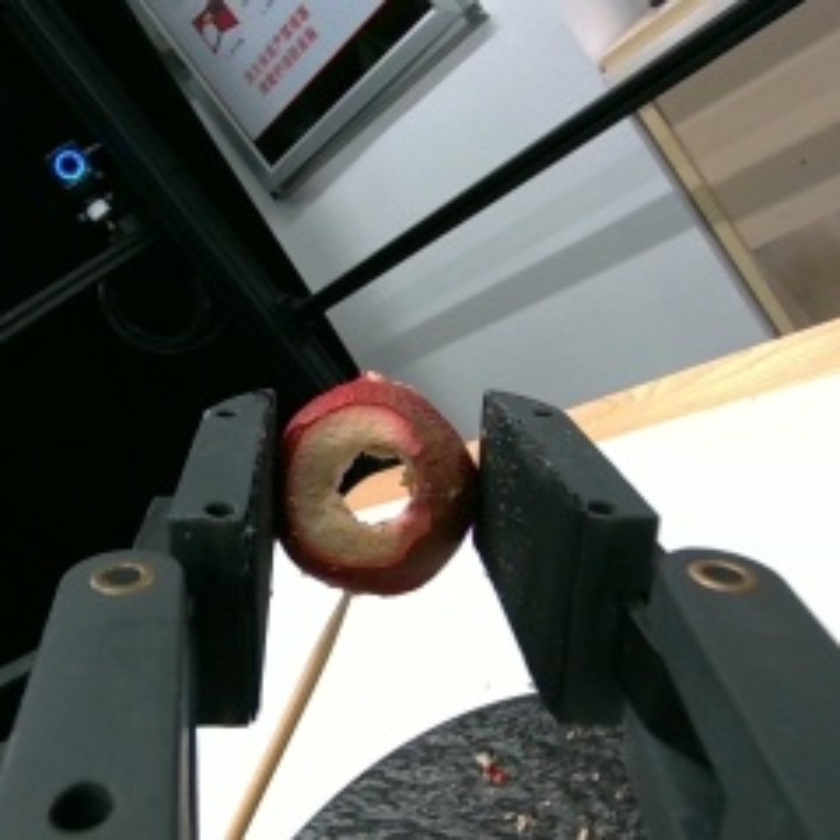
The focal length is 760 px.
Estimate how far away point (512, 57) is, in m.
1.46
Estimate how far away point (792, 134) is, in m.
1.36
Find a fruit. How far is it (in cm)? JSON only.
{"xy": [369, 418], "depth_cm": 11.0}
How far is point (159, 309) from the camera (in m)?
1.67
